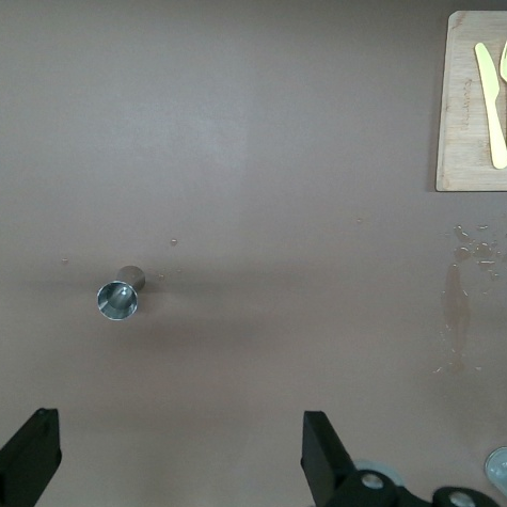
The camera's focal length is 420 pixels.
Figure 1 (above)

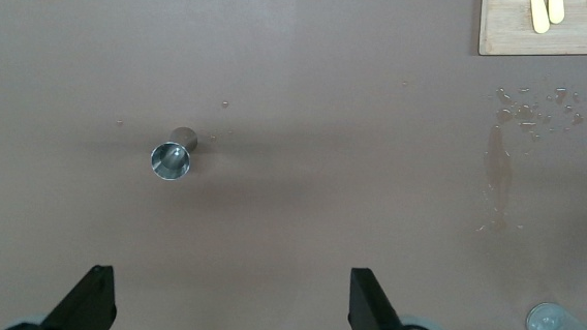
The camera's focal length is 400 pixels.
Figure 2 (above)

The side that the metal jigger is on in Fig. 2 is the left.
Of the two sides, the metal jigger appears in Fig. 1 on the left.
